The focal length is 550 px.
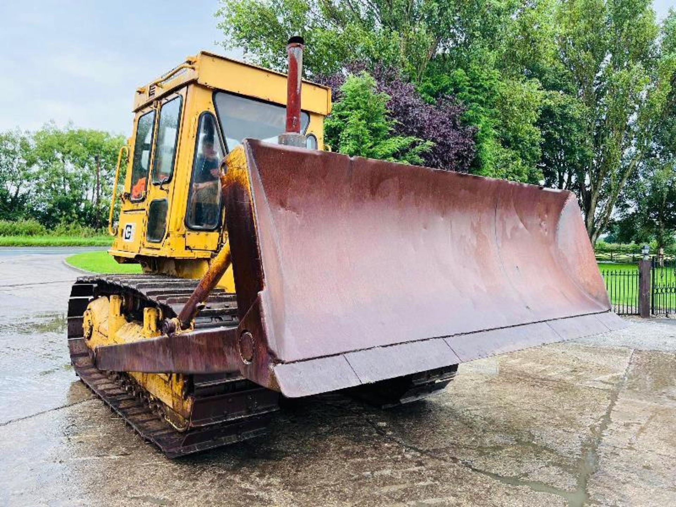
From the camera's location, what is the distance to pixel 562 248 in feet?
12.7

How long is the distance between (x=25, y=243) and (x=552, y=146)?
102 ft

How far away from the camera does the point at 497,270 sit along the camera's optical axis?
3346 mm

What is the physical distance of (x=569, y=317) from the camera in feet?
11.0

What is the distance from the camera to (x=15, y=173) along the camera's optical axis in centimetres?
5225

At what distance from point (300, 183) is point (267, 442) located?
195 cm

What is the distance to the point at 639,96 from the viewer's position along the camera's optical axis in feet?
76.9

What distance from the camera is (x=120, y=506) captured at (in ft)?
9.07

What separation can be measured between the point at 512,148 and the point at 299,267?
20.4 meters

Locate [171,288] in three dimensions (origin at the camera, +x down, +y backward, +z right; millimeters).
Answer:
(221, -3451, -1051)

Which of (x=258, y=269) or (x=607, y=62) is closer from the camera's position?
(x=258, y=269)

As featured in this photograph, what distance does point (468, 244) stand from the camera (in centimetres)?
329

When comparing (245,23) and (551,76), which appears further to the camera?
(551,76)

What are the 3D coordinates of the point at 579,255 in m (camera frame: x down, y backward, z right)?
(0.01, -3.89, 1.72)

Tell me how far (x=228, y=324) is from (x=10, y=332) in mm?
6098

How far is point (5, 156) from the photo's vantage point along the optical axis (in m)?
52.2

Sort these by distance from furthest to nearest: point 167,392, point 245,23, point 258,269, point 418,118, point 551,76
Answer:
point 551,76 > point 245,23 > point 418,118 > point 167,392 > point 258,269

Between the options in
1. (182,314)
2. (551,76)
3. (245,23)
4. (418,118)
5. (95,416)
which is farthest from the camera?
(551,76)

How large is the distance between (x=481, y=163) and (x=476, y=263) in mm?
15166

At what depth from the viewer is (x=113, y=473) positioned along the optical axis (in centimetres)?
315

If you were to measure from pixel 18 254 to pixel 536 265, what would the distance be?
27340mm

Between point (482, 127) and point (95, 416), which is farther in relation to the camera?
point (482, 127)

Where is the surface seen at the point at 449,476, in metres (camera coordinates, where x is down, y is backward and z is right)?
(1.28, -3.13, 0.64)
